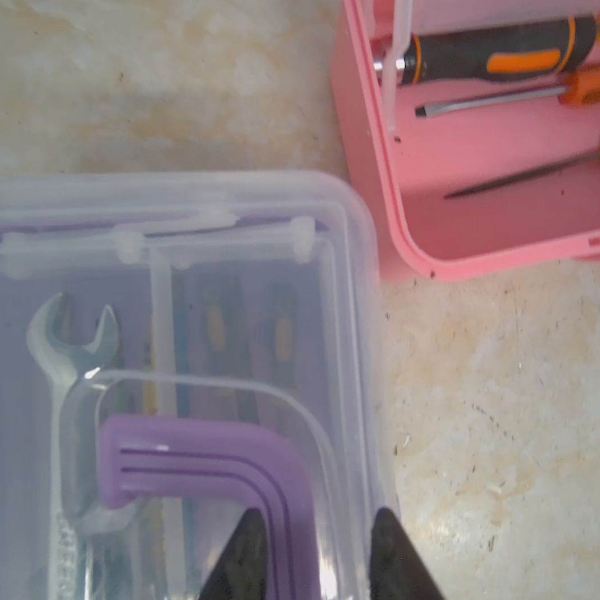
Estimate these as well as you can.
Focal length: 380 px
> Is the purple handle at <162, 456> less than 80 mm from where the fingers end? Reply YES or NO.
YES
